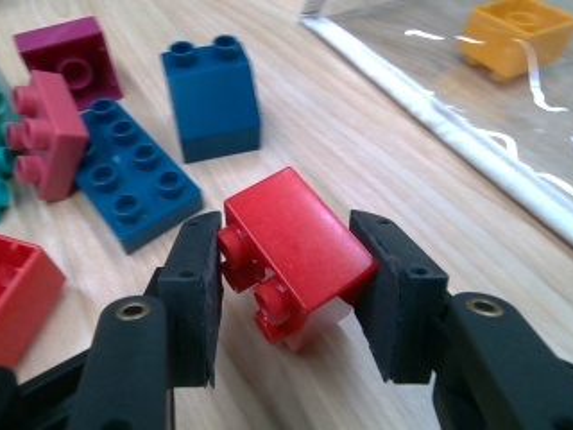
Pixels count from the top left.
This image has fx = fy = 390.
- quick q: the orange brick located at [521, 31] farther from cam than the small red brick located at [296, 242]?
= yes
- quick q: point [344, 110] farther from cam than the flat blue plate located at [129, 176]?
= yes
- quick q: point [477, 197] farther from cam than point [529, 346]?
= yes
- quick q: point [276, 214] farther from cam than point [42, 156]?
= no
